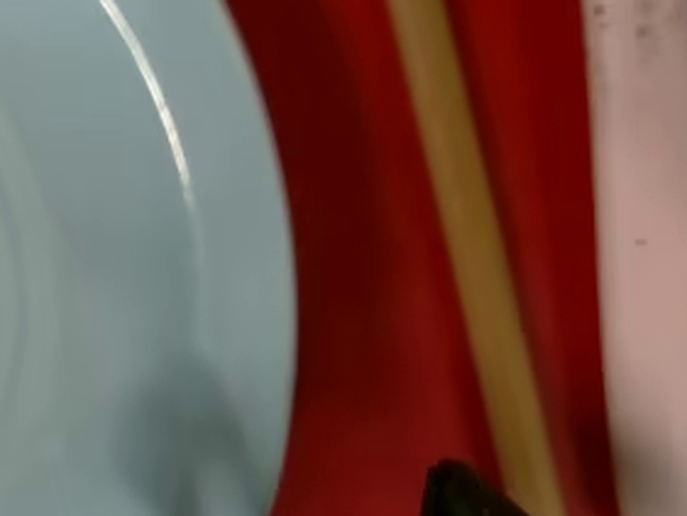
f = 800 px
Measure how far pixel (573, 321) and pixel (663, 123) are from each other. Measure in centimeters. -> 3.0
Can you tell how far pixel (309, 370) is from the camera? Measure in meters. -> 0.122
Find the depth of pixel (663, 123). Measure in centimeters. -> 11.2
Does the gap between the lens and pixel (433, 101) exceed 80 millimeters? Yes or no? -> Yes.
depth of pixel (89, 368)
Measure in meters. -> 0.117
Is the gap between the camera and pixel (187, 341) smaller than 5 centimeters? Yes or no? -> No.
